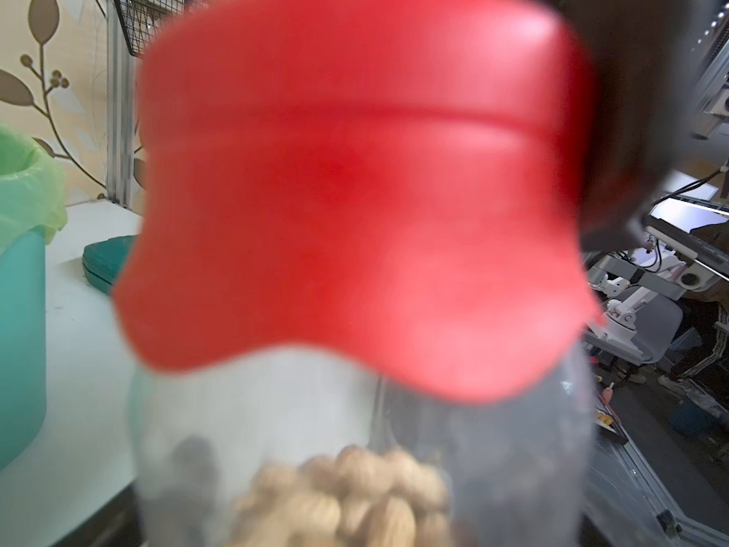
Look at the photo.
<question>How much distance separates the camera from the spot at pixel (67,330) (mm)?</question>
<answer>393 mm</answer>
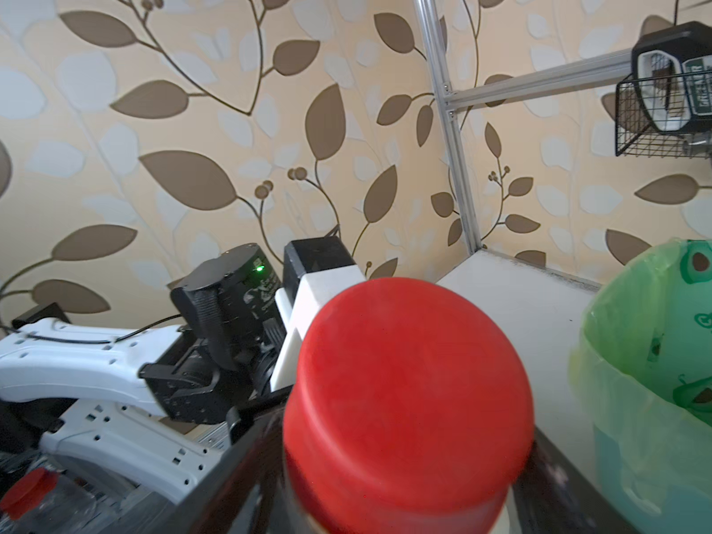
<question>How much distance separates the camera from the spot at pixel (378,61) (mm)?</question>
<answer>686 mm</answer>
